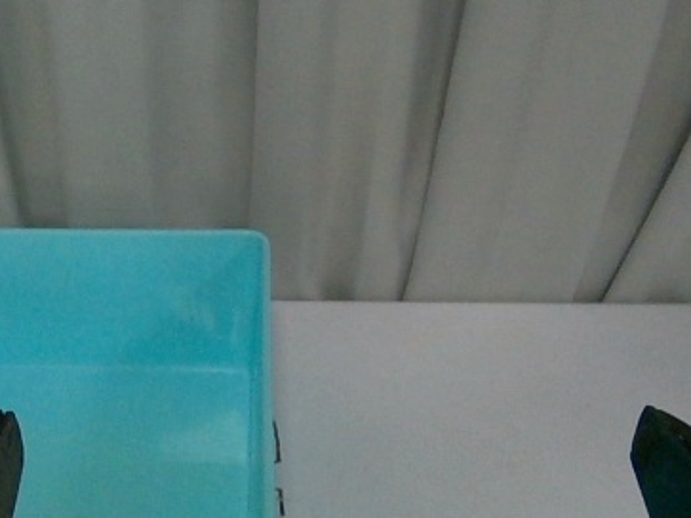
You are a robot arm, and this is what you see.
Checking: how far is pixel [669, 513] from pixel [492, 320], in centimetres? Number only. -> 48.7
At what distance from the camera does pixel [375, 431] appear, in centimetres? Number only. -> 47.1
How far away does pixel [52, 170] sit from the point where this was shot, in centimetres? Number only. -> 49.4
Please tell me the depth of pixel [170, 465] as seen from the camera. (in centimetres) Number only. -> 42.2
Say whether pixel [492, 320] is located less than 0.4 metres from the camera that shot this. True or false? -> false
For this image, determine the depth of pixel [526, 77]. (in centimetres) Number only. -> 48.0
